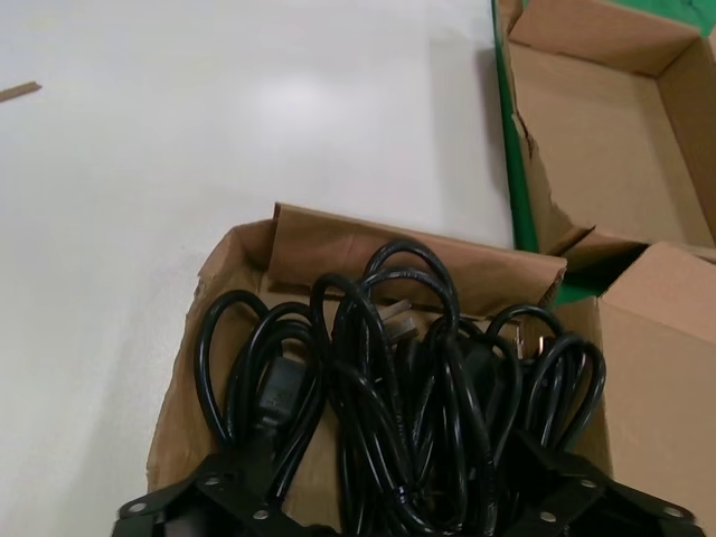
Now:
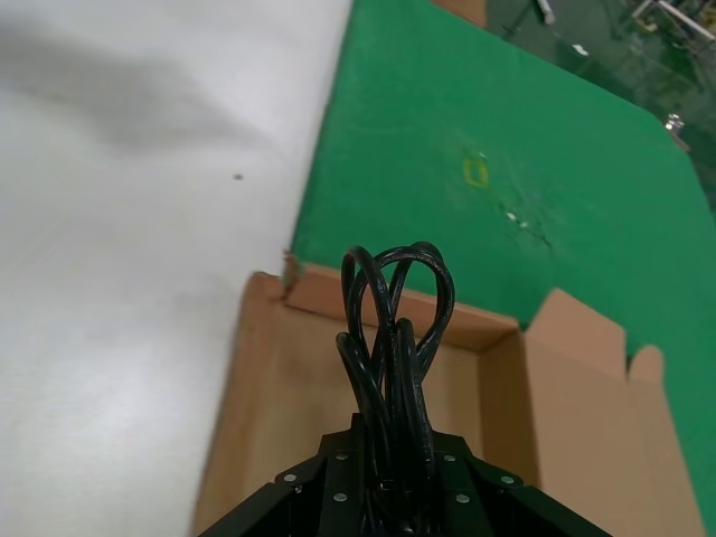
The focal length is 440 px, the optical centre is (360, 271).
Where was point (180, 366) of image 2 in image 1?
[447, 80]
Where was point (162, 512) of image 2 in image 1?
[469, 158]
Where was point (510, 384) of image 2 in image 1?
[698, 80]
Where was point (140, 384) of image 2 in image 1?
[426, 89]
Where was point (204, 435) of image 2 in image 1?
[478, 119]
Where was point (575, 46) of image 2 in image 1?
out of view
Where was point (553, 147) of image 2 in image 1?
out of view
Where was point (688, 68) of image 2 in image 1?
out of view
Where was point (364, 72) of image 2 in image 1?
out of view
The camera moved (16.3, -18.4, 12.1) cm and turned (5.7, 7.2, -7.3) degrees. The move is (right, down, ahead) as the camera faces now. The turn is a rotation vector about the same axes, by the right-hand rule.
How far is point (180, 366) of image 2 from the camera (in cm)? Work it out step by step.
Same point in image 1: (447, 80)
Lens distortion: small
With the camera's turn undone = (447, 80) rotated by (-5.7, -7.2, 7.3) degrees = (408, 141)
Shift in x = 408 - 180 = 228 px
Pixels from centre = 408 - 360 = 48 px
Depth = (focal length × move right - pixels from centre × move ahead) / shift = (440 × 16.3 - 48 × 12.1) / 228 = (7172 - 580.8) / 228 = 6591.2 / 228 = 28.9 cm
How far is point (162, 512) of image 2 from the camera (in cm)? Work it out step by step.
Same point in image 1: (469, 158)
Lens distortion: small
With the camera's turn undone = (469, 158) rotated by (-5.7, -7.2, 7.3) degrees = (421, 216)
Shift in y = 216 - 512 = -296 px
Pixels from centre = 216 - 271 = -55 px
Depth = (focal length × move down - pixels from centre × move ahead) / shift = (440 × (-18.4) - (-55) × 12.1) / (-296) = (-8096 - (-665.5)) / (-296) = -7430.5 / (-296) = 25.1 cm
